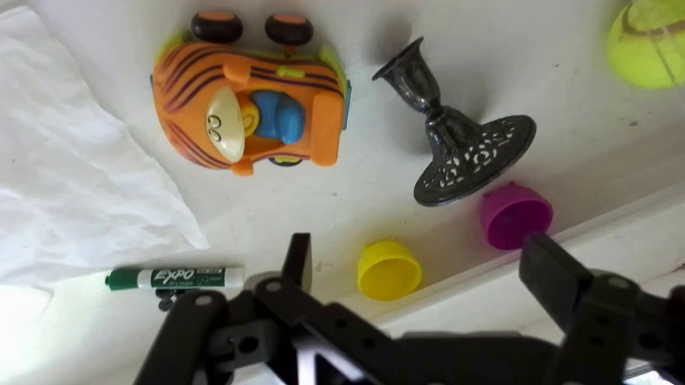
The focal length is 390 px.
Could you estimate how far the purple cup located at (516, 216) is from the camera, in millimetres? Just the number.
359
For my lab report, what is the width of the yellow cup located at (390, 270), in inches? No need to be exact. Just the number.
2
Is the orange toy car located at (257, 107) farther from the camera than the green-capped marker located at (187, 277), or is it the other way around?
green-capped marker
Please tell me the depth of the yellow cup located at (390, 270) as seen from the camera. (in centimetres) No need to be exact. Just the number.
36
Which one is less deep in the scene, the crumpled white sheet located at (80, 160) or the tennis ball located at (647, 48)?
tennis ball
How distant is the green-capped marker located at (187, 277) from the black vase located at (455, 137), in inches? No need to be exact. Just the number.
11
